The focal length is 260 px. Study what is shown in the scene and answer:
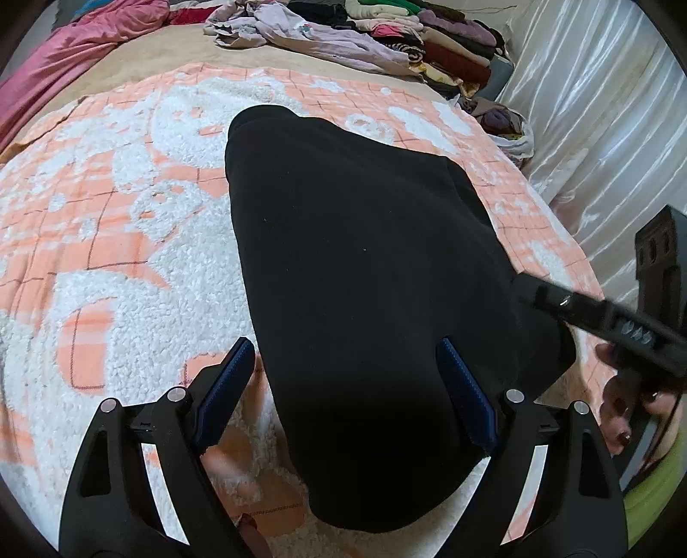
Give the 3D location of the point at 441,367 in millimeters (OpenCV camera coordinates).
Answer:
(42, 40, 102)

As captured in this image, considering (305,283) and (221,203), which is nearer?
(305,283)

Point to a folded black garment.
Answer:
[365, 274]

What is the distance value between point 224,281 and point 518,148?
1.531 m

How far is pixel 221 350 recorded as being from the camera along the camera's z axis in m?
0.126

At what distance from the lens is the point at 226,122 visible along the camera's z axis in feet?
0.747

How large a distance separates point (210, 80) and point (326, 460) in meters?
0.443

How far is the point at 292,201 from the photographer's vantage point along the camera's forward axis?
12.8 centimetres

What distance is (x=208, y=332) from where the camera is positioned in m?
0.128

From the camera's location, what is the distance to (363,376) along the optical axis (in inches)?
3.97

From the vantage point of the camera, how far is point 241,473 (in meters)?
0.095

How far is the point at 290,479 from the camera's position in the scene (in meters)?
0.100

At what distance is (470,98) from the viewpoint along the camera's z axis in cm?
123.7

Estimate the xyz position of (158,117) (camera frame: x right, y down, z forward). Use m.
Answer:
(-0.210, -0.178, 0.206)

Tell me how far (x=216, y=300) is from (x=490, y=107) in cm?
159.8

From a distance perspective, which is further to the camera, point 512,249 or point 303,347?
point 512,249

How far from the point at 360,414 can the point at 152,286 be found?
134 mm
